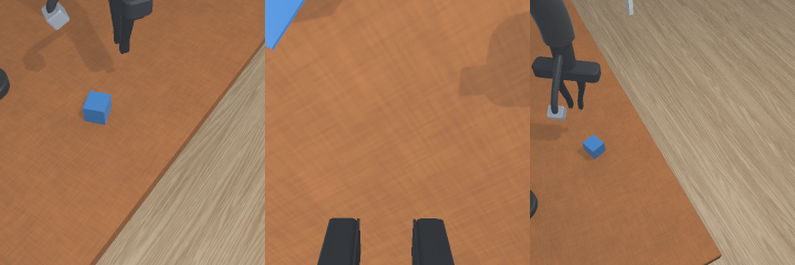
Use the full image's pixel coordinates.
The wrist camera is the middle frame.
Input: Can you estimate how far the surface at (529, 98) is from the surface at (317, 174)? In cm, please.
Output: 13.1 centimetres
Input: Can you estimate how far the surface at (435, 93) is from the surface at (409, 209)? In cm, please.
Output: 8.7 centimetres
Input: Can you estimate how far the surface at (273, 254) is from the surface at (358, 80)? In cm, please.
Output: 14.9 centimetres
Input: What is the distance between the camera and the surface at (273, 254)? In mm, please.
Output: 262 millimetres
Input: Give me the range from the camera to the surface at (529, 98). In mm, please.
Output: 204 millimetres
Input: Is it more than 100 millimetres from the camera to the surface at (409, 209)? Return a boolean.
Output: true
